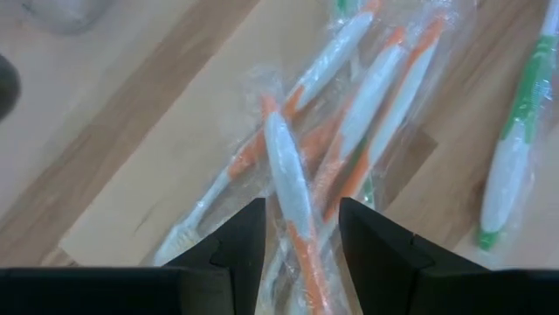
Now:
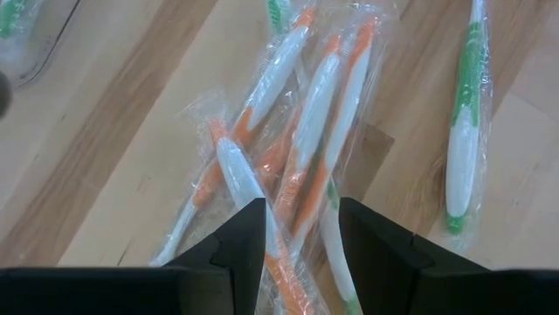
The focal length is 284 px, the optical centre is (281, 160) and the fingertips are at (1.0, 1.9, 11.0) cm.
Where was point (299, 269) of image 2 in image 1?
[325, 256]
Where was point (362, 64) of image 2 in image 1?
[425, 60]
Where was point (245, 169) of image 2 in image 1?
[290, 147]
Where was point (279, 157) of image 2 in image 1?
[323, 142]
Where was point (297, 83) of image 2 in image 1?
[350, 70]
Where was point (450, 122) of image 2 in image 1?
[499, 135]
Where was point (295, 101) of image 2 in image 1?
[346, 88]
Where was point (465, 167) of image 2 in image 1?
[509, 183]
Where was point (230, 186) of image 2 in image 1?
[271, 161]
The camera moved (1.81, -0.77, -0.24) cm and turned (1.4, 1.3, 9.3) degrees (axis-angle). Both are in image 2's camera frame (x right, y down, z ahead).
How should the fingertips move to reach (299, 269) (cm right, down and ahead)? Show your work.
Match in image 1: (325, 256)
Lens distortion: small
Without the rotation = (325, 256) rotated by (-1.4, -1.3, -9.3) degrees = (334, 255)
Shift in x = 334 − 299 = 35 px
Pixels from centre = 334 − 281 = 53 px
Depth = (focal length × move right − pixels from centre × move ahead) / shift = (284 × 1.81 − 53 × (-0.24)) / 35 = (514.04 − (-12.72)) / 35 = 526.76 / 35 = 15.1 cm
Right of the camera = (x − centre x) × depth / focal length = (299 − 281) × 15.1 / 284 = 1.0 cm
Down from the camera = (y − centre y) × depth / focal length = (269 − 160) × 15.1 / 284 = 5.8 cm
Offset = (right, down, depth) − fingertips = (1.0, 5.8, 15.1) − (1.0, 1.9, 11.0) = (0.0, 3.9, 4.1) cm
Between the fingers? no
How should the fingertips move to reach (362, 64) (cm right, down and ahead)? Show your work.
Match in image 1: (425, 60)
Lens distortion: small
Without the rotation = (425, 60) rotated by (-1.4, -1.3, -9.3) degrees = (399, 48)
Shift in x = 399 − 362 = 37 px
Pixels from centre = 399 − 281 = 118 px
Depth = (focal length × move right − pixels from centre × move ahead) / shift = (284 × 1.81 − 118 × (-0.24)) / 37 = (514.04 − (-28.32)) / 37 = 542.36 / 37 = 14.7 cm
Right of the camera = (x − centre x) × depth / focal length = (362 − 281) × 14.7 / 284 = 4.2 cm
Down from the camera = (y − centre y) × depth / focal length = (64 − 160) × 14.7 / 284 = -5.0 cm
Offset = (right, down, depth) − fingertips = (4.2, -5.0, 14.7) − (1.0, 1.9, 11.0) = (3.2, -6.9, 3.7) cm
Between the fingers? no
